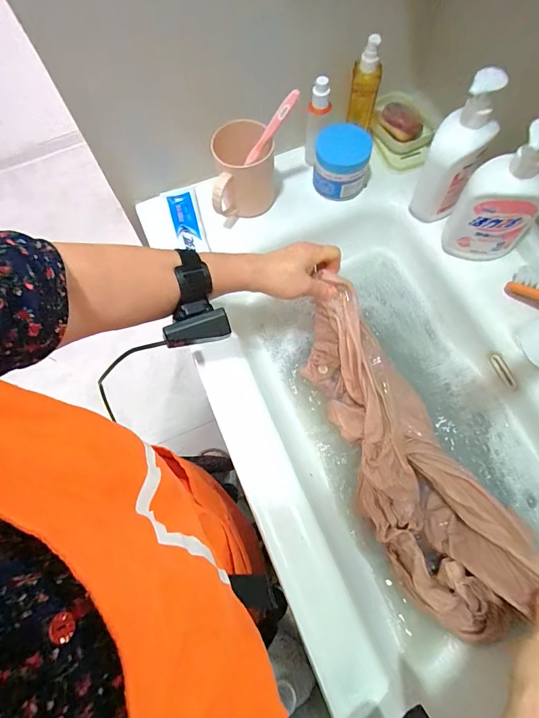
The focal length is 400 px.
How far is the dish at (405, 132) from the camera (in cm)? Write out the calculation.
Edges: (403, 92), (403, 172)
Actual size ≈ 12.5 cm
Apparent size = 172 - 92 = 80 px
Distance from the camera = focal length * actual size / apparent size = 400 * 12.5 / 80 = 62.5 cm
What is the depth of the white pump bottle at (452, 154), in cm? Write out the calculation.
Edges: (502, 69), (414, 217)
Actual size ≈ 22.2 cm
Apparent size = sqrt((502 - 414)^2 + (217 - 69)^2) = 172 px
Distance from the camera = focal length * actual size / apparent size = 400 * 22.2 / 172 = 51.6 cm
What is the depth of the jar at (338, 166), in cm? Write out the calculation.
Edges: (342, 122), (342, 201)
Actual size ≈ 11.6 cm
Apparent size = 201 - 122 = 79 px
Distance from the camera = focal length * actual size / apparent size = 400 * 11.6 / 79 = 58.7 cm
